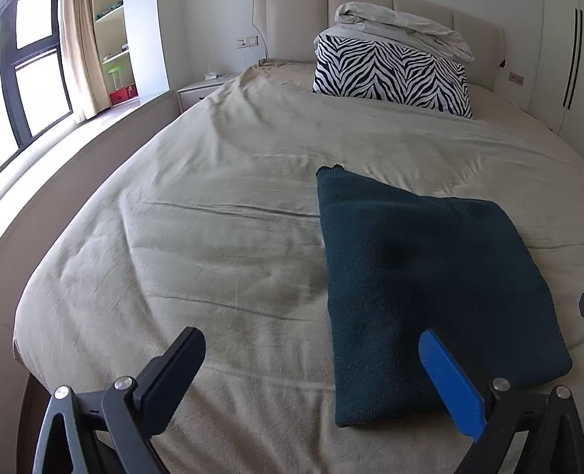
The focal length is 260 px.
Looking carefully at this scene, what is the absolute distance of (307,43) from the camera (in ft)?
4.788

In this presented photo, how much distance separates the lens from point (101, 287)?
25.0 cm

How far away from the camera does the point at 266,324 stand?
8.67 inches

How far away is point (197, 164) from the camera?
43.6 cm

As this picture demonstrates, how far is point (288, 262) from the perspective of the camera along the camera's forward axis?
270 millimetres

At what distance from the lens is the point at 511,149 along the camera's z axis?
0.506m

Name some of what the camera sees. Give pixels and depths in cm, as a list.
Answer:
- nightstand [199, 89]: 157.3 cm
- beige bed [225, 229]: 30.6 cm
- dark teal garment [417, 280]: 19.8 cm

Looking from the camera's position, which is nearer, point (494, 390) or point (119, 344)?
point (494, 390)

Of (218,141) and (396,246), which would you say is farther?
(218,141)

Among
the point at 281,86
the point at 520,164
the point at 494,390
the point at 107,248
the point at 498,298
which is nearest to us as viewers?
the point at 494,390

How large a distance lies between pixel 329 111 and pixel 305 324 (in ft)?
1.922

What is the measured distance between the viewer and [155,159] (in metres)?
0.479

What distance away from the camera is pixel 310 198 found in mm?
349

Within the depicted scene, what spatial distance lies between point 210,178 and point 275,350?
291 millimetres

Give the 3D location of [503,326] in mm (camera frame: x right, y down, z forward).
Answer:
(182, 76, 160)

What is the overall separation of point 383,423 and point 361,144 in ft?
1.535

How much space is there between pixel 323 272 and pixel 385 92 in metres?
0.798

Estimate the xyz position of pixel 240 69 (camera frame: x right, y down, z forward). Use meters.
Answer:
(-0.439, -1.366, 1.785)
